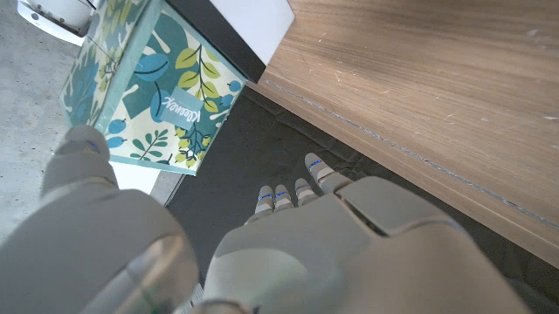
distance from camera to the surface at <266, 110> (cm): 92.3
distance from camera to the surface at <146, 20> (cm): 13.9
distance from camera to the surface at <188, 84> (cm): 18.1
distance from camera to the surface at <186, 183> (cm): 112.0
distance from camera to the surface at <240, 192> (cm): 89.2
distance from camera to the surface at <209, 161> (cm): 105.8
